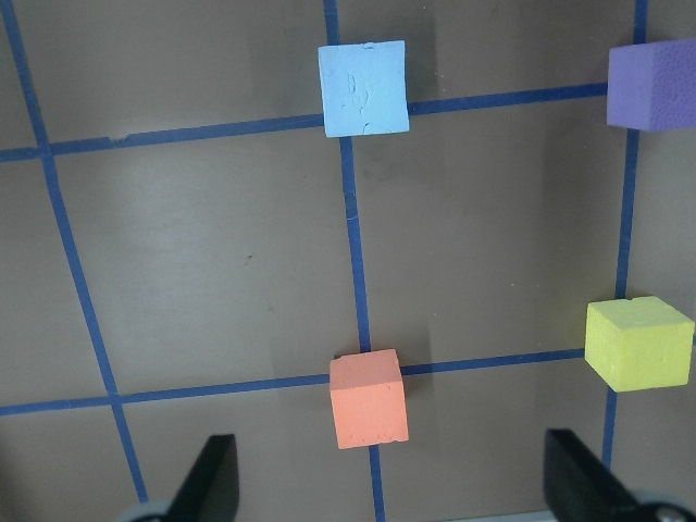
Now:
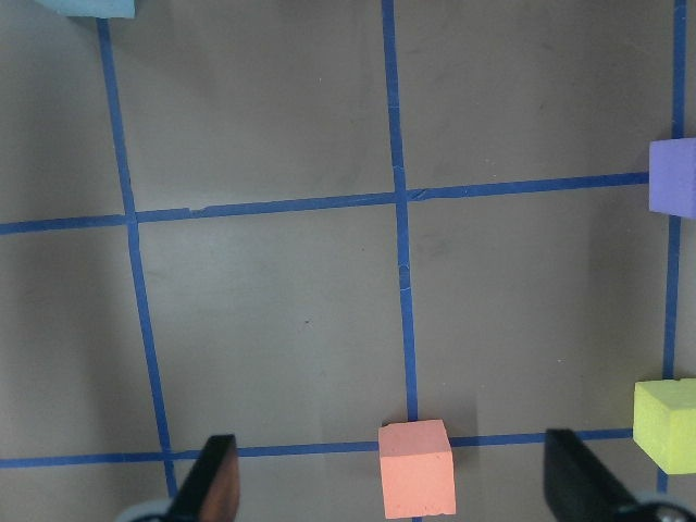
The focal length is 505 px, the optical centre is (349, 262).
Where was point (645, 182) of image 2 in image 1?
[603, 93]
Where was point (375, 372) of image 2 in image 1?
[325, 305]
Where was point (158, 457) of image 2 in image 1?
[105, 401]
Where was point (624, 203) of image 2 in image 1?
[581, 118]
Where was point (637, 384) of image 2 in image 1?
[590, 305]
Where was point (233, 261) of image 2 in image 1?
[164, 194]
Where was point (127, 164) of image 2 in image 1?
[32, 88]
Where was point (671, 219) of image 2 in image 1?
[629, 132]
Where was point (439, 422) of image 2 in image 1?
[392, 352]
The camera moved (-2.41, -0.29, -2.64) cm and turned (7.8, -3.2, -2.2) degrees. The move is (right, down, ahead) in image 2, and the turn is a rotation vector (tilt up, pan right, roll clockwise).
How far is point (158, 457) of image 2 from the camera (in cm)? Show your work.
In image 1: (105, 401)
Lens distortion: small
Without the rotation = (105, 401) rotated by (-7.8, 3.2, 2.2) degrees = (122, 464)
Parallax in x = 122 − 158 = -36 px
Pixels from centre = 122 − 349 = -227 px
Depth = (focal length × move right − pixels from centre × move ahead) ÷ parallax = (505 × (-2.41) − (-227) × (-2.64)) ÷ (-36) = (-1217.05 − 599.28) ÷ (-36) = -1816.33 ÷ (-36) = 50.5 cm
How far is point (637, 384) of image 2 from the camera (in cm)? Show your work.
In image 1: (590, 305)
Lens distortion: small
Without the rotation = (590, 305) rotated by (-7.8, 3.2, 2.2) degrees = (628, 388)
Parallax in x = 628 − 637 = -9 px, too small to triangulate
Estimated depth ≈ 46.5 cm
